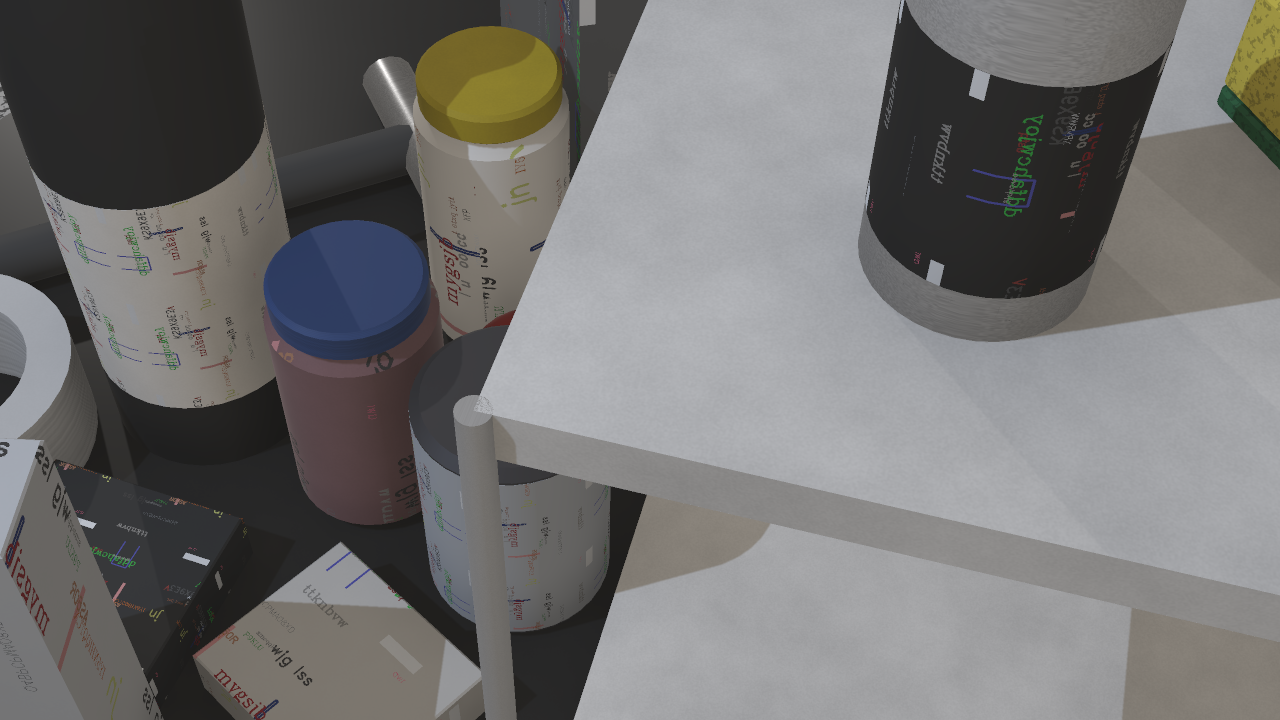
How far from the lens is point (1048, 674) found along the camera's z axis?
0.631 m

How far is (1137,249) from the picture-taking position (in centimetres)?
39.8

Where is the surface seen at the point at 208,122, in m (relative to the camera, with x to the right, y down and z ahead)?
(-0.152, -0.084, 0.575)

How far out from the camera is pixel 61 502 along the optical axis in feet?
1.657

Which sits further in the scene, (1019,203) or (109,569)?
(109,569)

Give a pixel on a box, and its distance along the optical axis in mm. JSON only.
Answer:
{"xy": [339, 654], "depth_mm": 619}

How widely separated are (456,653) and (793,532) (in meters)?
0.148

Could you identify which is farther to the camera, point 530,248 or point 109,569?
point 530,248

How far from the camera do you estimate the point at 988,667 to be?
0.633 metres

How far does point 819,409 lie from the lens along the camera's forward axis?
0.364 meters

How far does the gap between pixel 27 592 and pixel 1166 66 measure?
35.7 centimetres

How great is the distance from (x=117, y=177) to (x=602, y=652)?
0.252 metres

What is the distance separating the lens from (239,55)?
57.9cm

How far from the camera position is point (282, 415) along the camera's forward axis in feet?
2.318

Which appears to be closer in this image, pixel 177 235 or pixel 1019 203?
pixel 1019 203

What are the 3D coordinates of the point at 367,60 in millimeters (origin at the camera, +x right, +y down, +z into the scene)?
(-147, -161, 880)

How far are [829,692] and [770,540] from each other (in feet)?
0.234

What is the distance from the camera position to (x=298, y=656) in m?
0.618
